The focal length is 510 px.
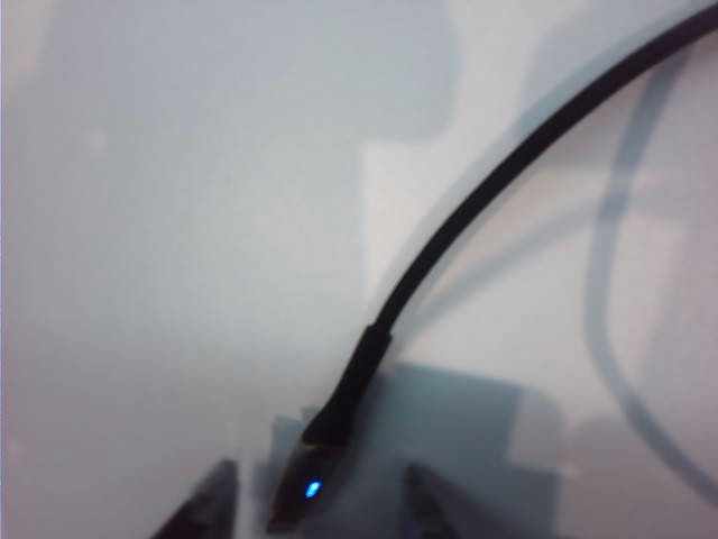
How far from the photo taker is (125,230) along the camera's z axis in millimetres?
113

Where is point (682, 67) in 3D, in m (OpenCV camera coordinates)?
(0.049, -0.031, 0.079)

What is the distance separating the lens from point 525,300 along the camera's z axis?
0.09 m

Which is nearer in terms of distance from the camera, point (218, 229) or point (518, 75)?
point (518, 75)

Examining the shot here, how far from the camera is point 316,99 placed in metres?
0.10

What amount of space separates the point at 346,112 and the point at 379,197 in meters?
0.02

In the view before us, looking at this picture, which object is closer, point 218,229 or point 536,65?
point 536,65

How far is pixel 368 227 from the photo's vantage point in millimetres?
98

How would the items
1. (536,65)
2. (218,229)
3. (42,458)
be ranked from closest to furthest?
1. (536,65)
2. (218,229)
3. (42,458)

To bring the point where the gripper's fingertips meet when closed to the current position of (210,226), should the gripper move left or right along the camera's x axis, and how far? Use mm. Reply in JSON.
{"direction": "left", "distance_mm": 24}

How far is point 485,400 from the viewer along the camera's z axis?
97mm

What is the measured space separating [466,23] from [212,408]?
0.09 metres

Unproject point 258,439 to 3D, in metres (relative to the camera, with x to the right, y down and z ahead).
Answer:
(-0.023, 0.038, 0.112)

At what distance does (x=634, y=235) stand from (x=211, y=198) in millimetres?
80

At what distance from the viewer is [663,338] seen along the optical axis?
0.09 m

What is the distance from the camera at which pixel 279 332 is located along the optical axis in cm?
10.7

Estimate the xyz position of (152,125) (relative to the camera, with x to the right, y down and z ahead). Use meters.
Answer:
(-0.045, -0.030, 0.107)

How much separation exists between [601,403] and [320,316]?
2.15 inches

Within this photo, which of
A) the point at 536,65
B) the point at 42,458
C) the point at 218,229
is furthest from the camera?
the point at 42,458

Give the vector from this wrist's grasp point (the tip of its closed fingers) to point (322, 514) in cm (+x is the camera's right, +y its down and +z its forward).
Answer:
(0.0, 1.6, 1.5)

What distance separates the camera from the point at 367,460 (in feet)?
0.35

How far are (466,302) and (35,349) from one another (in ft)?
0.34

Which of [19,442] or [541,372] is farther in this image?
[19,442]

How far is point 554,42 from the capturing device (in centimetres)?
8.4

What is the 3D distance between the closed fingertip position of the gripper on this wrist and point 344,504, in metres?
0.02
